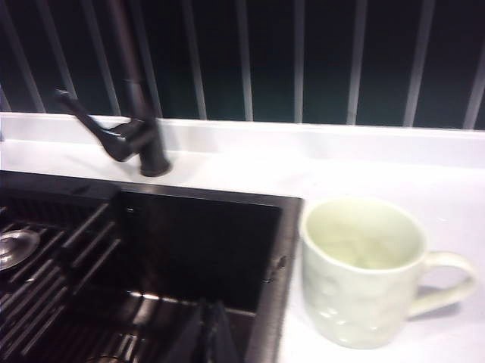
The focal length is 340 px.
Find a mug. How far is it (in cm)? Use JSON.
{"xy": [351, 302], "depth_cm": 24.3}
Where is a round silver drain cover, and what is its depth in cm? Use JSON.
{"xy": [19, 243], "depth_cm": 49.2}
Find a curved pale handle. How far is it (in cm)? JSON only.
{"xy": [438, 299], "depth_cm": 26.8}
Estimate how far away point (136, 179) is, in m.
0.515
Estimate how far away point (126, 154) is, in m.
0.463
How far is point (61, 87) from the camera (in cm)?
59.2
